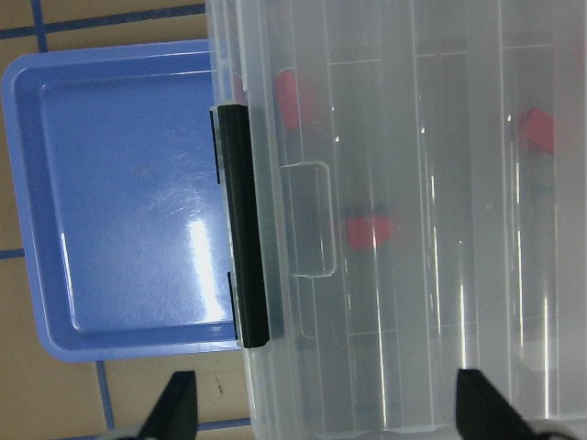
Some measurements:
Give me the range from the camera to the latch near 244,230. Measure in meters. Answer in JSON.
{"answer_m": 0.306}
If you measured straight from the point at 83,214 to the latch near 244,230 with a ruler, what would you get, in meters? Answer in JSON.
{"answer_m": 0.264}
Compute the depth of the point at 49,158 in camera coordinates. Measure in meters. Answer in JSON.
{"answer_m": 0.467}
